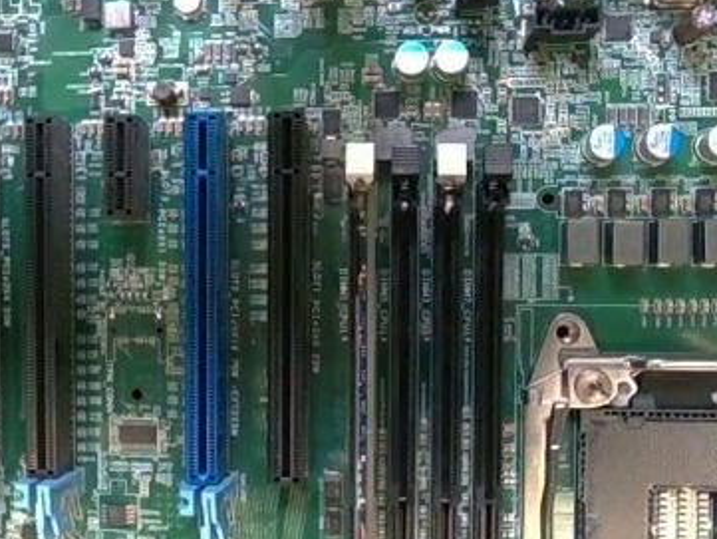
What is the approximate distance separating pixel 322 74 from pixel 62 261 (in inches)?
3.19

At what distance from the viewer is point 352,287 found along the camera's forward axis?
0.194m

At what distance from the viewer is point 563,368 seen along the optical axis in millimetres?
191

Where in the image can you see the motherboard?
(151, 372)

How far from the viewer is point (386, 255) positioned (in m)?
0.195

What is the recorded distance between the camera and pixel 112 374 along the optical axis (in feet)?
0.649

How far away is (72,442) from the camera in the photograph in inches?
7.75

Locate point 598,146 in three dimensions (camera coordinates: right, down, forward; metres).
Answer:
(0.056, -0.028, 0.187)

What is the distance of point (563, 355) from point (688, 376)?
0.099ft

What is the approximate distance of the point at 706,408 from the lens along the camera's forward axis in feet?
0.628

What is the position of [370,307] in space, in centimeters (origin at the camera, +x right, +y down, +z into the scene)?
(0.3, 0.9, 19.2)

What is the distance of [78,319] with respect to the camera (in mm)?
198

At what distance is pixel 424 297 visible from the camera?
0.194 metres

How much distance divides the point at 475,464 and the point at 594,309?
0.048m

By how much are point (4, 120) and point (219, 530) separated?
0.118 metres
